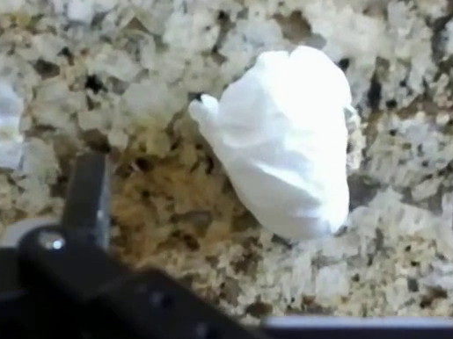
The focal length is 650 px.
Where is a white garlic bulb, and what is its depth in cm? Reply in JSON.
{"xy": [289, 144], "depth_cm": 16.8}
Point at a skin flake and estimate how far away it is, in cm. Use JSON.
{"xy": [2, 127], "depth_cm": 20.0}
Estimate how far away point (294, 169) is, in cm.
17.0
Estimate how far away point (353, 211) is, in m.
0.223
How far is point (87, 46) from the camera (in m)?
0.195
